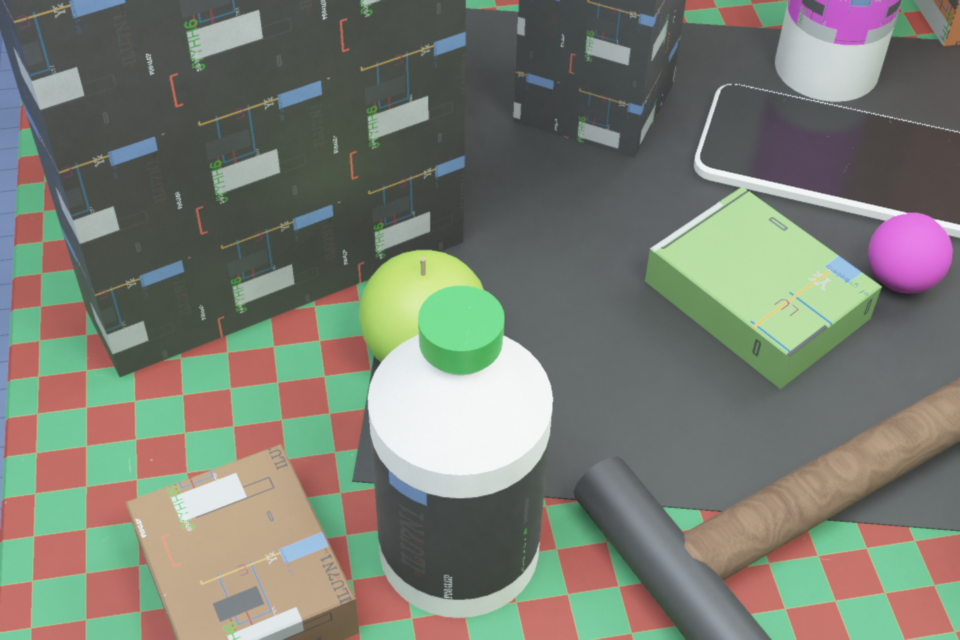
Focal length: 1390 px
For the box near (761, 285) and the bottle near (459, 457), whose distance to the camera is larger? I think the box.
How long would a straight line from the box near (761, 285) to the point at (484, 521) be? It's about 8.5in.
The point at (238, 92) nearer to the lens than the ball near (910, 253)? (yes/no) Yes.
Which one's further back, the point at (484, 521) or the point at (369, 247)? The point at (369, 247) is more distant.
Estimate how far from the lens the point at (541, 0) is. Its depth is about 27.8in.
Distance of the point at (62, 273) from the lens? I'd estimate 27.5in.
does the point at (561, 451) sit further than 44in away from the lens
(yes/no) No.
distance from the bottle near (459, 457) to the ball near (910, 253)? Looks like 11.3in.
